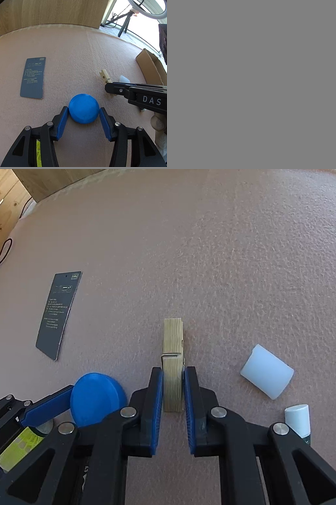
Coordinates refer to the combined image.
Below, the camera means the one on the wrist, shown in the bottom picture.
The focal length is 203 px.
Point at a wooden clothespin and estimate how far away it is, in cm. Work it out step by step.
Location: (173, 366)
Edge pixels: (172, 318), (172, 412)
Span in pixels = 412 − 318 = 94 px
Actual span ≈ 6.3 cm
Distance from the camera = focal length × actual span ÷ span in pixels = 203 × 6.3 ÷ 94 = 13.6 cm
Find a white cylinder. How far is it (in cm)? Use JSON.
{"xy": [267, 371], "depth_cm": 10.5}
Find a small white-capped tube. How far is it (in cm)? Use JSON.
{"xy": [298, 419], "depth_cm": 8.8}
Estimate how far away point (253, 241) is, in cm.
14.4
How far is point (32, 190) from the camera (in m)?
0.35
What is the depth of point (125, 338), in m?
0.16
